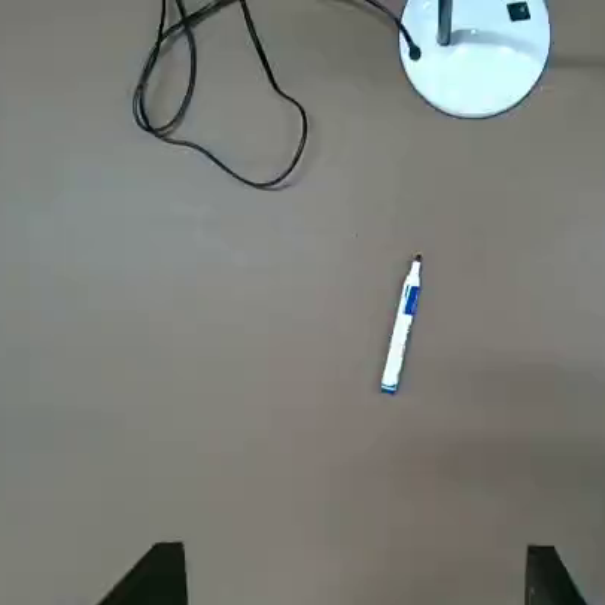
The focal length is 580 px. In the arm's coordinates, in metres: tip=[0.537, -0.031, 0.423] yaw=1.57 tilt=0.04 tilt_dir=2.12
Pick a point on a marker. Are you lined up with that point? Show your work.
Marker: at (412, 283)
Going straight down, the gripper lands at: (374, 372)
Error right in the picture ≈ 0.037 m
Error up in the picture ≈ 0.086 m
Picture right, in the arm's axes = (cos(yaw), sin(yaw)) = (cos(1.57), sin(1.57)) = (0.001, 1.000)
Picture up, in the arm's axes = (-sin(yaw), cos(yaw)) = (-1.000, 0.001)
Move = error right * picture right + error up * picture up = 0.037 * (0.001, 1.000) + 0.086 * (-1.000, 0.001) = (-0.086, 0.037) m
New position = tip + move = (0.537, -0.031) + (-0.086, 0.037) = (0.451, 0.006) m
Length of the move = sqrt((-0.086)^2 + 0.037^2) = 0.094 m
Lined up (within 0.02 m)? 0.094 >= 0.02, so no
